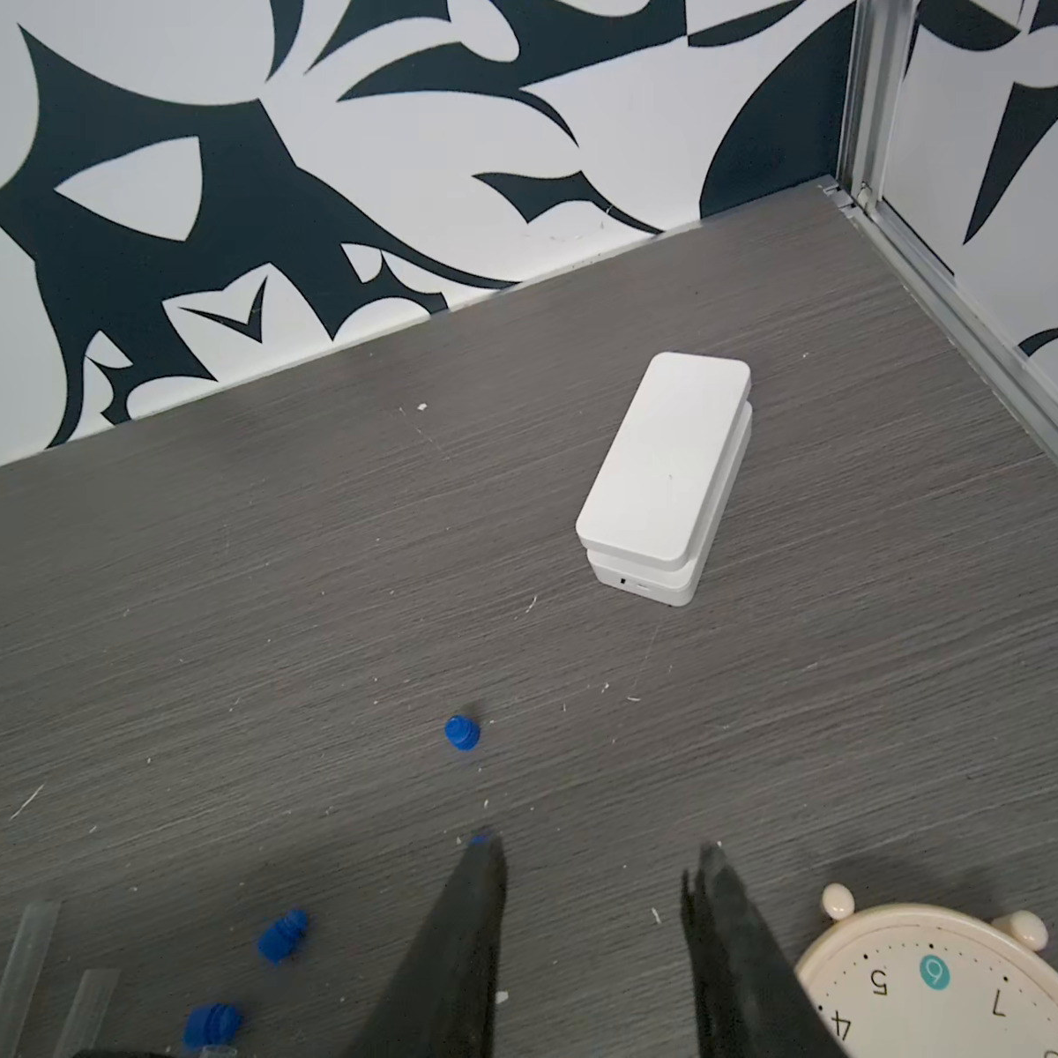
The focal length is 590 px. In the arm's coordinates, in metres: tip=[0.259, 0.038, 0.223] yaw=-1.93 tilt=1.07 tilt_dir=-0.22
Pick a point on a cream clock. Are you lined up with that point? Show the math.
Cream clock: at (952, 988)
Spot straight below the gripper: (730, 930)
Offset right in the image ≈ 0.084 m
Offset up in the image ≈ -0.018 m
Image right, in the arm's axes = (cos(yaw), sin(yaw)) = (cos(-1.93), sin(-1.93)) = (-0.352, -0.936)
Image up, in the arm's axes = (-sin(yaw), cos(yaw)) = (0.936, -0.352)
Move = offset right × image right + offset up × image up = 0.084 × (-0.352, -0.936) + (-0.018) × (0.936, -0.352) = (-0.046, -0.072) m
Target = tip + move = (0.259, 0.038) + (-0.046, -0.072) = (0.213, -0.034) m
Distance to move = √((-0.046)² + (-0.072)²) = 0.085 m
Lined up (within 0.02 m)? 0.085 ≥ 0.02, so no
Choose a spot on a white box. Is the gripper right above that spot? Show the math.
White box: at (662, 475)
Spot straight below the gripper: (730, 930)
Offset right in the image ≈ -0.015 m
Offset up in the image ≈ 0.207 m
Image right, in the arm's axes = (cos(yaw), sin(yaw)) = (cos(-1.93), sin(-1.93)) = (-0.352, -0.936)
Image up, in the arm's axes = (-sin(yaw), cos(yaw)) = (0.936, -0.352)
Move = offset right × image right + offset up × image up = -0.015 × (-0.352, -0.936) + 0.207 × (0.936, -0.352) = (0.199, -0.059) m
Target = tip + move = (0.259, 0.038) + (0.199, -0.059) = (0.458, -0.021) m
Distance to move = √(0.199² + (-0.059)²) = 0.208 m
Lined up (within 0.02 m)? 0.208 ≥ 0.02, so no
